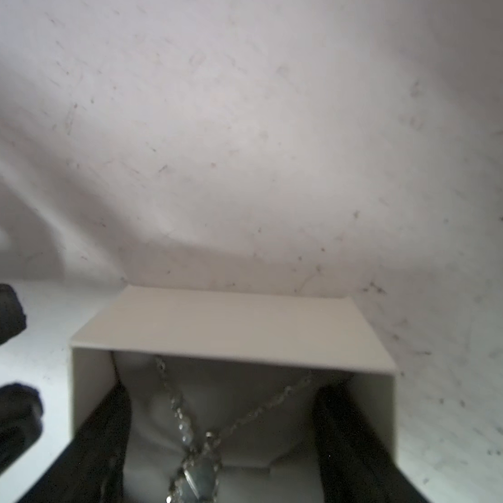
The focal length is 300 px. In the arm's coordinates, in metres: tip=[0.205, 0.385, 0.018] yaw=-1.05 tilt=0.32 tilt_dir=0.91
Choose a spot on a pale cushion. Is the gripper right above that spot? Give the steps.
Pale cushion: at (265, 449)
Where the gripper would land: (224, 402)
Error right in the image ~ 0.013 m
Error up in the image ~ -0.011 m
Image right, in the arm's axes = (cos(yaw), sin(yaw)) = (cos(-1.05), sin(-1.05)) = (0.498, -0.867)
Image up, in the arm's axes = (-sin(yaw), cos(yaw)) = (0.867, 0.498)
Move = error right * image right + error up * image up = 0.013 * (0.498, -0.867) + (-0.011) * (0.867, 0.498) = (-0.003, -0.017) m
Target = tip + move = (0.205, 0.385) + (-0.003, -0.017) = (0.202, 0.368) m
Length of the move = sqrt((-0.003)**2 + (-0.017)**2) = 0.017 m
Lined up (within 0.02 m)? 0.017 < 0.02, so yes
